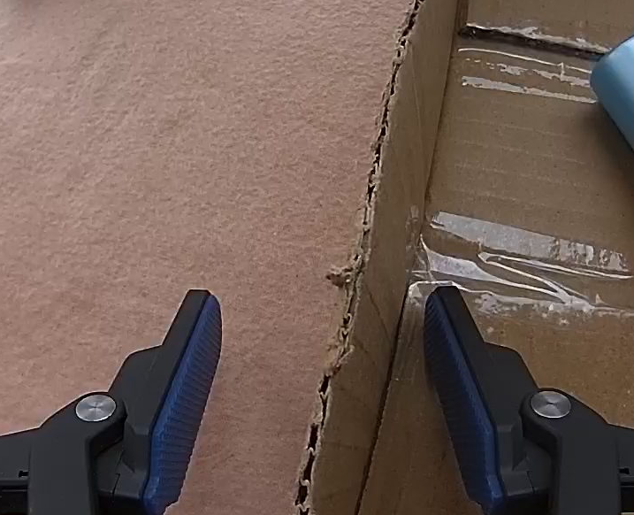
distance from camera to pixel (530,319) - 13 centimetres
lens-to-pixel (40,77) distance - 18 centimetres
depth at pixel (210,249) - 15 centimetres
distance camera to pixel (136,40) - 18 centimetres
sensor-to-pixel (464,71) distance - 15 centimetres
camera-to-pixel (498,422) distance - 8 centimetres
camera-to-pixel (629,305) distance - 12 centimetres
